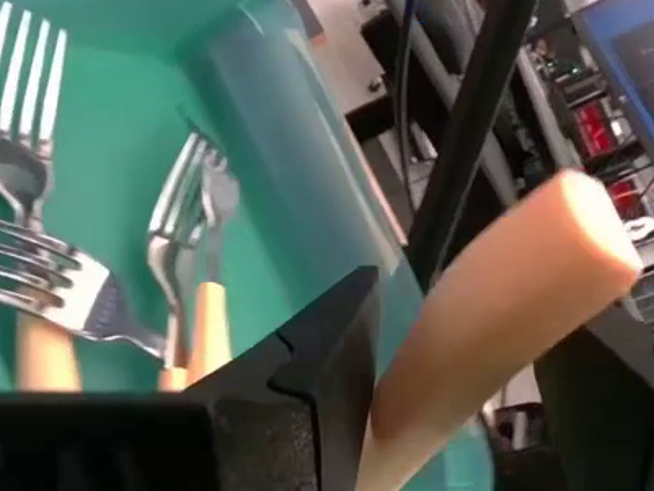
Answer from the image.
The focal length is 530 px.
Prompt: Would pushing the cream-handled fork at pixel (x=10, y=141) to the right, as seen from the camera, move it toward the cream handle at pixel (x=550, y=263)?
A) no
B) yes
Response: B) yes

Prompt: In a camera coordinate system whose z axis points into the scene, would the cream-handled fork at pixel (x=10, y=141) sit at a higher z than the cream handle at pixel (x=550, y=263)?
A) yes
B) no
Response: A) yes

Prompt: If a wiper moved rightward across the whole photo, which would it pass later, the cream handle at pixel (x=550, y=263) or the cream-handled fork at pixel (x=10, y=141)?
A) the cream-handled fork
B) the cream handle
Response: B) the cream handle

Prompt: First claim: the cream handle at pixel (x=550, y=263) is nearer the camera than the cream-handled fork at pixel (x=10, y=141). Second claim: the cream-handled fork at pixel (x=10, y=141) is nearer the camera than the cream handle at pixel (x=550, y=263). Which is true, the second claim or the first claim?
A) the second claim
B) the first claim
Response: B) the first claim

